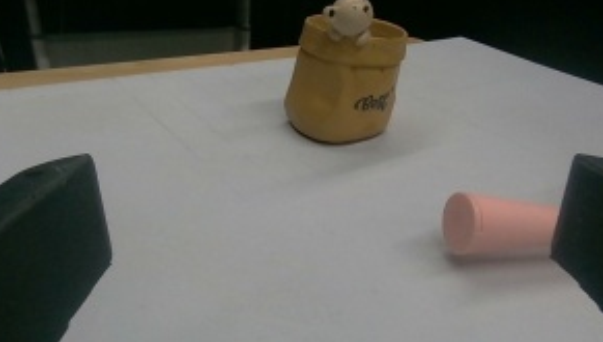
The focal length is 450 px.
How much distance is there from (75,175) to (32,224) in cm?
1.4

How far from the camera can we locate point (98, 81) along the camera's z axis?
0.399 meters

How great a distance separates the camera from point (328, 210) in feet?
0.858

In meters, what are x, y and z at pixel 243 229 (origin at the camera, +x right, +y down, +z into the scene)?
(-0.031, 0.031, 0.237)

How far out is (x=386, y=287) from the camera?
0.687ft

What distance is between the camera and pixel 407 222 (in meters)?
0.259

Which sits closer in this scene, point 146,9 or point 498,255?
point 498,255

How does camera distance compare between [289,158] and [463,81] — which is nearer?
[289,158]

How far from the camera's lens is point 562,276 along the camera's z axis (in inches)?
9.06

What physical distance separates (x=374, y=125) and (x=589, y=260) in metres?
0.267

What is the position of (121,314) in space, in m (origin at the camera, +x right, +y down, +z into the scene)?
(-0.073, 0.058, 0.179)

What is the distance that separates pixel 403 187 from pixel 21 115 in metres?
0.273

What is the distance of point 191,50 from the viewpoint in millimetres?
1858

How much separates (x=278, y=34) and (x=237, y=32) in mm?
178

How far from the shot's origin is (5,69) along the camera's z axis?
1.481 meters

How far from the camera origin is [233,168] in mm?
291

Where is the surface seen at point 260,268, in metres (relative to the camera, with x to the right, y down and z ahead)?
(-0.020, 0.046, 0.212)

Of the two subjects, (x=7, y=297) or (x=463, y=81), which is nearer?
(x=7, y=297)

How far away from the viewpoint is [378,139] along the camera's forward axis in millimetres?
354

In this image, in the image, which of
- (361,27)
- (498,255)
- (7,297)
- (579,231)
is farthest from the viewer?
(361,27)

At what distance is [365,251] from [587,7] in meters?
0.666

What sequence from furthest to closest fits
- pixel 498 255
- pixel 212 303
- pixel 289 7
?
pixel 289 7, pixel 498 255, pixel 212 303

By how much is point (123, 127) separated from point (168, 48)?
159.3cm
